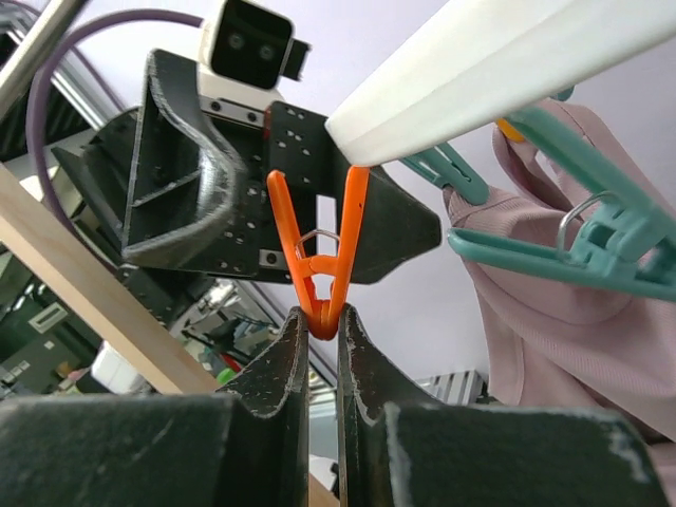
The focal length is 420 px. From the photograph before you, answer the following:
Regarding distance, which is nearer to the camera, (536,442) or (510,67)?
(536,442)

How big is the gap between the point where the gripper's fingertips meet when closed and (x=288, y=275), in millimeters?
78

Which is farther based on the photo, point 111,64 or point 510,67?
point 111,64

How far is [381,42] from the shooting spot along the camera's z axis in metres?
0.474

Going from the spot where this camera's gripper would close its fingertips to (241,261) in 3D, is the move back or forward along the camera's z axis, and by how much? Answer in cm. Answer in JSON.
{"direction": "forward", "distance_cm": 5.5}

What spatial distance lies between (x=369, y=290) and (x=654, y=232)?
0.560m

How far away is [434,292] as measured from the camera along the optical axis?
64.5 cm

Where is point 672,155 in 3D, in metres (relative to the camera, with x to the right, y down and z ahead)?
(0.339, -0.103, 0.415)

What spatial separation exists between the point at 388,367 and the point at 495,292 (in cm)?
15.9

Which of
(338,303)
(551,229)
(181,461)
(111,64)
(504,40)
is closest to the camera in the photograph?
(181,461)

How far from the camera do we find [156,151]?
18.4 cm

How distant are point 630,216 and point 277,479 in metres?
0.158

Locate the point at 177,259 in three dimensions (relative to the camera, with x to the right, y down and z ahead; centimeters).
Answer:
(-6.5, 0.1, 16.8)

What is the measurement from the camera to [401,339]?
738 mm

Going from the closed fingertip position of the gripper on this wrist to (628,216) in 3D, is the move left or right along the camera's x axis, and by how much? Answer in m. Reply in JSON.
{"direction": "right", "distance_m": 0.111}

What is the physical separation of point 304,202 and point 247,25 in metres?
0.104

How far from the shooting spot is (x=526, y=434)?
0.033m

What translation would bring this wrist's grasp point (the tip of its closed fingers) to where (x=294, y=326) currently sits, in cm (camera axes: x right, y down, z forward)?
(-0.8, -0.1, -3.3)

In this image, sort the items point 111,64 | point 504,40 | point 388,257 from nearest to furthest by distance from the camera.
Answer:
point 504,40, point 388,257, point 111,64

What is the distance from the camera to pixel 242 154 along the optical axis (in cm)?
22.9

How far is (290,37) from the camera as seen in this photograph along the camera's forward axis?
24.3cm

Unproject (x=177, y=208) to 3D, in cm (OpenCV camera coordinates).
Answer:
(-6.5, -2.0, 16.8)

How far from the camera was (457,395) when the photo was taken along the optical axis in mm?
681

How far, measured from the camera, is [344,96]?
1.750 ft

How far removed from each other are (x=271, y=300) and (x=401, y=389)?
0.747 m

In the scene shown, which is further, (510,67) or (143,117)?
(143,117)

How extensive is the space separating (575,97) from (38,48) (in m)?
0.453
